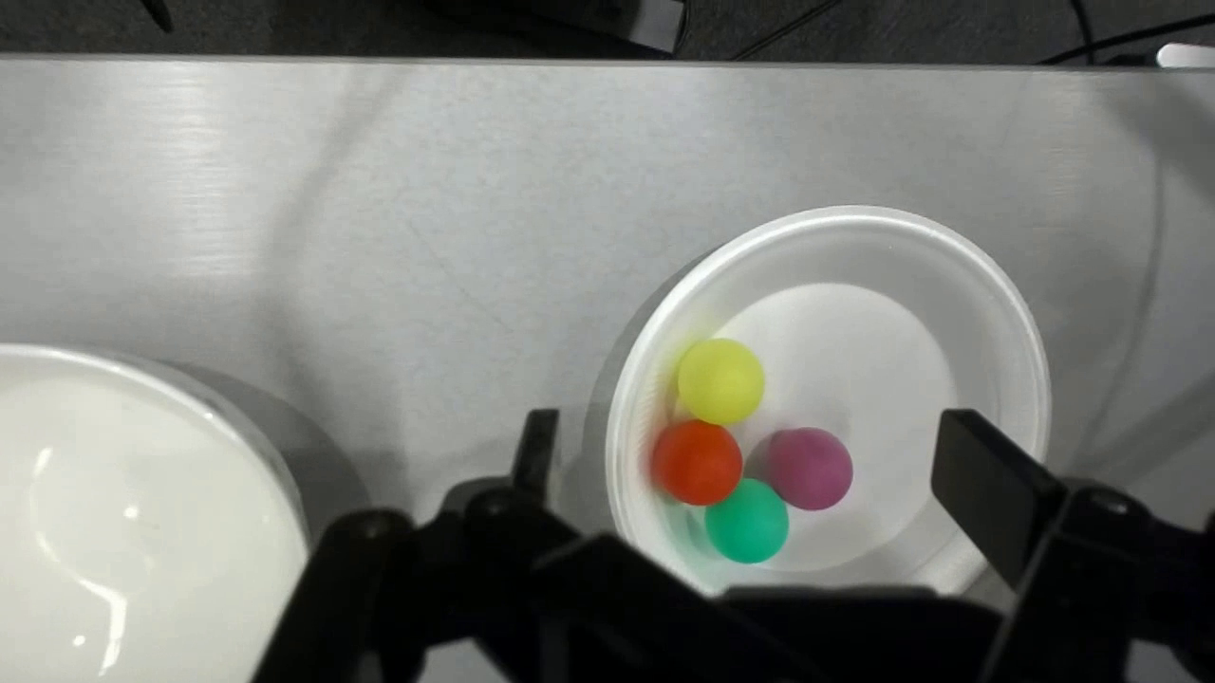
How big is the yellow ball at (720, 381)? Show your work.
Actual size ≈ 3.8 cm
Edges: (677, 381), (763, 381)
Size in the image = 763 - 677 = 86 px
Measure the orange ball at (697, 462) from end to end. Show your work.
Actual size ≈ 4.1 cm
Edges: (652, 462), (741, 462)
Size in the image = 741 - 652 = 89 px
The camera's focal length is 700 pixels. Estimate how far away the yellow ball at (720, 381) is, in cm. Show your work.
Depth = focal length * actual size / size in the image = 700 * 3.8 / 86 = 30.9 cm
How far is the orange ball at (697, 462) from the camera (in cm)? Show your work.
Depth = focal length * actual size / size in the image = 700 * 4.1 / 89 = 32.2 cm
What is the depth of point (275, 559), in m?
0.306
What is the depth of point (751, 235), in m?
0.309
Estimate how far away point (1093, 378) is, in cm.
38.0
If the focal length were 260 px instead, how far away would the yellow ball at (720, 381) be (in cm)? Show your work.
Depth = focal length * actual size / size in the image = 260 * 3.8 / 86 = 11.5 cm
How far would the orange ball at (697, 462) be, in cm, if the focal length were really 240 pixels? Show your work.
Depth = focal length * actual size / size in the image = 240 * 4.1 / 89 = 11.1 cm
